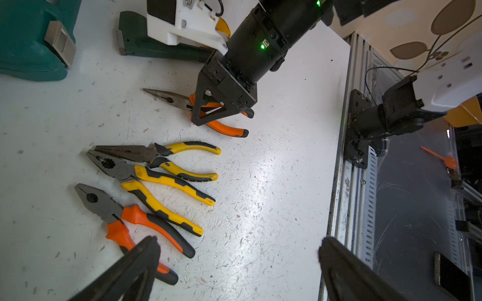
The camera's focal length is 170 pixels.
* **the pliers located at column 153, row 154 lateral side:** left
* **distance from camera to the pliers located at column 153, row 154:** 23.3 cm
